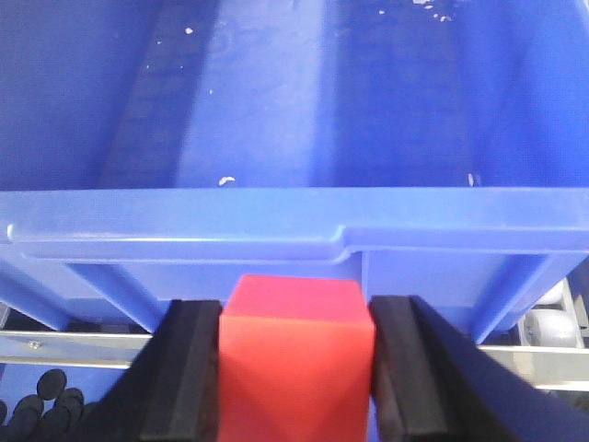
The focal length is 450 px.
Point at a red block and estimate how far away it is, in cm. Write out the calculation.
Pixel: (297, 336)
Endpoints: (220, 358), (372, 359)
Size in pixels = sqrt((372 - 220)**2 + (359 - 358)**2) = 152 px
True size ~ 3.2 cm
Distance from the camera = focal length * true size / size in pixels = 450 * 3.2 / 152 = 9.5 cm
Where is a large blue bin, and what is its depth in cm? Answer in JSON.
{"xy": [398, 143], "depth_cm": 38.7}
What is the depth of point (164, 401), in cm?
7.5
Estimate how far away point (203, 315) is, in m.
0.101
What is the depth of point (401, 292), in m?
0.236
